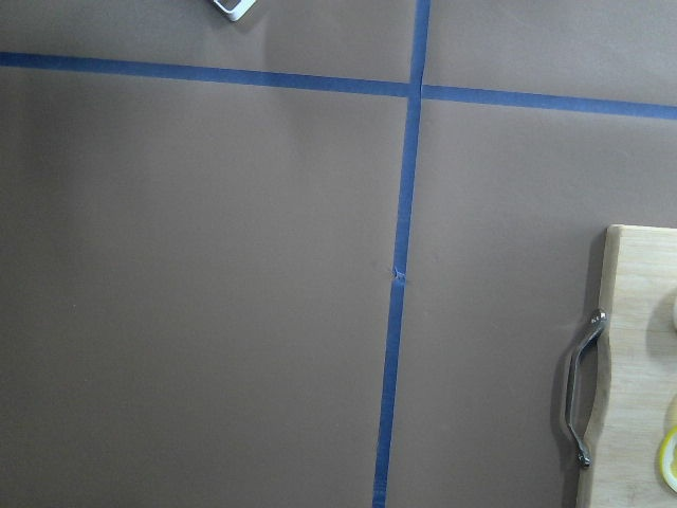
Prompt: Could you tell me how far apart pixel x=59, y=100 and pixel x=626, y=344 really are? Answer in cm. A rough figure will do.
Response: 44

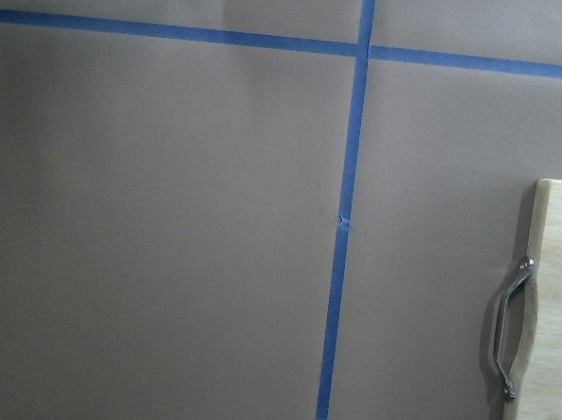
Prompt: Could you tell me how far apart pixel x=118, y=284 and pixel x=244, y=189 really are? Answer in cm. A rough figure will do.
Response: 13

